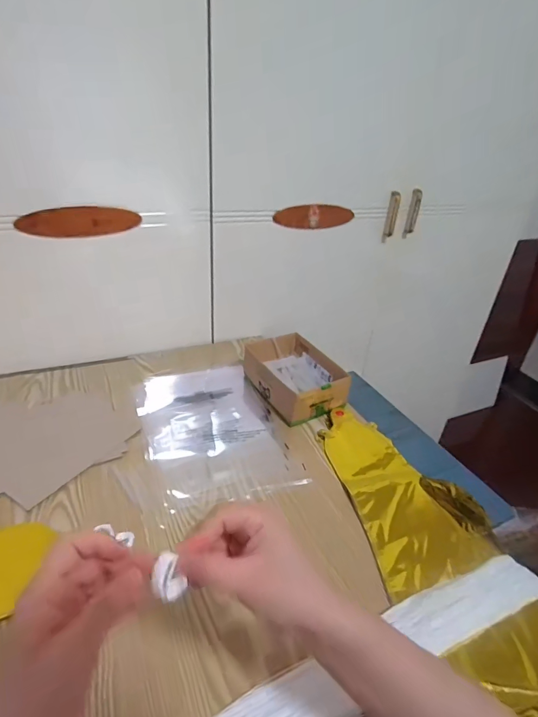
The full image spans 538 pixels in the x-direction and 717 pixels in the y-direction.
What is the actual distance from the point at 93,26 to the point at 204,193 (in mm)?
283

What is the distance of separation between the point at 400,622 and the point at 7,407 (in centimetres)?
67.0

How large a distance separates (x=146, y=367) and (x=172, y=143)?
1.393 ft

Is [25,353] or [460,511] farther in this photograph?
[25,353]

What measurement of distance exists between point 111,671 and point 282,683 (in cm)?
16.0

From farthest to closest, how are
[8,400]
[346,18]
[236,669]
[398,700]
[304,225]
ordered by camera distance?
[304,225], [8,400], [346,18], [236,669], [398,700]

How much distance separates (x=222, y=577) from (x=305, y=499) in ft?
1.075

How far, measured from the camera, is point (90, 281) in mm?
772

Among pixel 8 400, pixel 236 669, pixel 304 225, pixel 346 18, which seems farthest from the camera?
pixel 304 225

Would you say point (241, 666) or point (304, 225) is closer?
point (241, 666)

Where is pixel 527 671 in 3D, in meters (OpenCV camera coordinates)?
(0.260, 0.314, 0.394)

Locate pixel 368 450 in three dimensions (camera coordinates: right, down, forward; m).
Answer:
(0.162, 0.151, 0.640)

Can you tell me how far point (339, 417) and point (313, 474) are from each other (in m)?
0.138

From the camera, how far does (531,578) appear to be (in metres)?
0.476

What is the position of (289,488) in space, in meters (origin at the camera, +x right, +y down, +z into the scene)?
(0.030, 0.190, 0.571)

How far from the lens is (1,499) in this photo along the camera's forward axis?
1.691ft

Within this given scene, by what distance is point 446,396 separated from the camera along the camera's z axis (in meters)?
1.731

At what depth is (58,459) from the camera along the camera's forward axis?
585 mm

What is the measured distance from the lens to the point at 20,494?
524mm

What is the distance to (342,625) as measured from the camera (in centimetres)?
25.3

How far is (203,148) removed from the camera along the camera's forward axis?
2.331ft

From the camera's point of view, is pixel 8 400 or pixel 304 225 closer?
pixel 8 400

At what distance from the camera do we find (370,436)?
66.6 centimetres
